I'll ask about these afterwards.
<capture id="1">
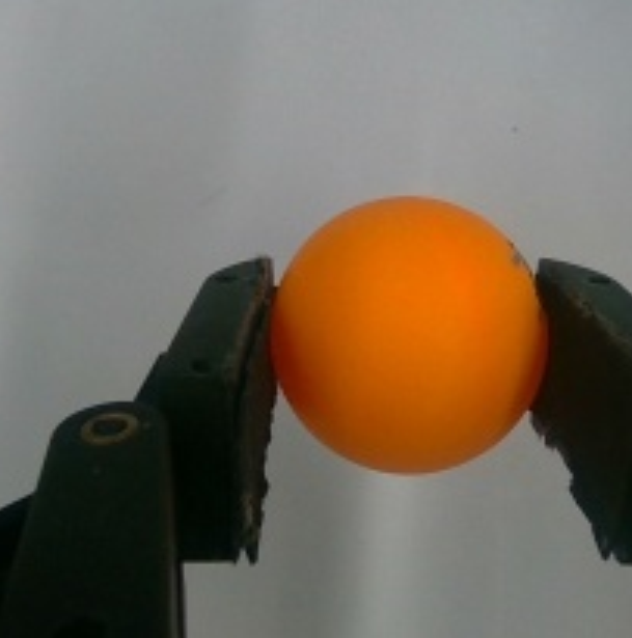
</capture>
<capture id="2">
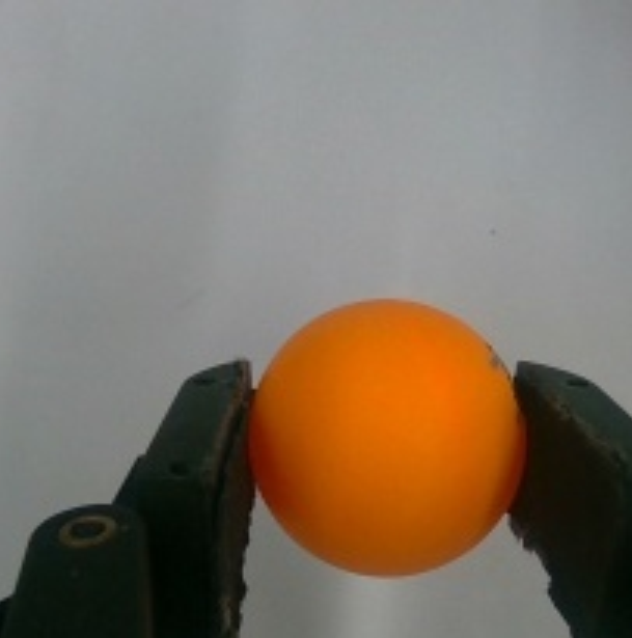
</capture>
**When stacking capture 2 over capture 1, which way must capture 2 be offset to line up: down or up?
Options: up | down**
up

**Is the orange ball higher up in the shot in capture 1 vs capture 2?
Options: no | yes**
yes

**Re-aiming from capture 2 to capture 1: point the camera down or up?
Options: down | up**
down

